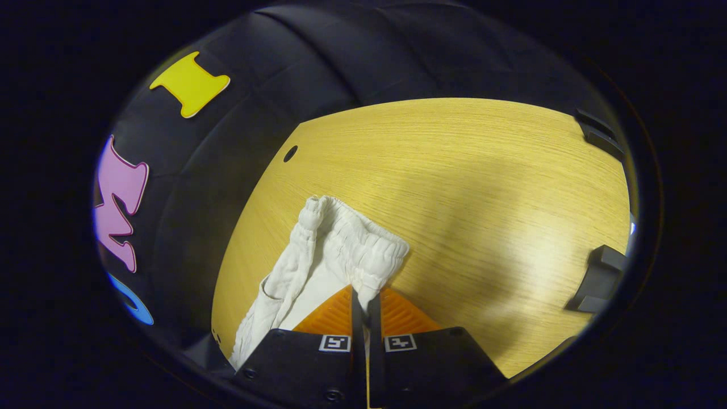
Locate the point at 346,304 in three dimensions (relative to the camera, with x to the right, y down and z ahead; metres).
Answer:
(-0.012, 0.072, 0.105)

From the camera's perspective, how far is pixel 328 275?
0.531 ft

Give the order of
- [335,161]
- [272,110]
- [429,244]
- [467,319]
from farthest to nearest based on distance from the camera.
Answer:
[272,110]
[335,161]
[429,244]
[467,319]

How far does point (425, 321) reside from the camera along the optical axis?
0.080 m

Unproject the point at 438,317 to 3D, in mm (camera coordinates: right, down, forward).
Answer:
(56, 93, 106)

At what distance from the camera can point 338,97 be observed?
1.680ft

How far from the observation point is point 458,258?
0.120 meters

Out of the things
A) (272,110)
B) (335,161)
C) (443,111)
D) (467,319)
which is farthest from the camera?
(272,110)

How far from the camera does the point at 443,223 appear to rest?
0.140 m

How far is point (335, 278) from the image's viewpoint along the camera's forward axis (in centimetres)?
15.6

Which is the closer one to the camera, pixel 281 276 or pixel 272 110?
pixel 281 276

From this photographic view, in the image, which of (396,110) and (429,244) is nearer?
(429,244)

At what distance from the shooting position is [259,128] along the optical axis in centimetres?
44.1

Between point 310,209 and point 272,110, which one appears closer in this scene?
point 310,209

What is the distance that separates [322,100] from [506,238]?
64.7cm

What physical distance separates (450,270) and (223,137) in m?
0.612

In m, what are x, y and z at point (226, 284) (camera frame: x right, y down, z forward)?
(-0.400, 0.249, 0.366)

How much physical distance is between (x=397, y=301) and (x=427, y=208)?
0.091 m

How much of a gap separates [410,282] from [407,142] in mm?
172

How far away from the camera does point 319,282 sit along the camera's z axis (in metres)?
0.162

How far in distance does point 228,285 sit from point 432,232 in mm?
534

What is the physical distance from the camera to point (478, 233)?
11.9cm
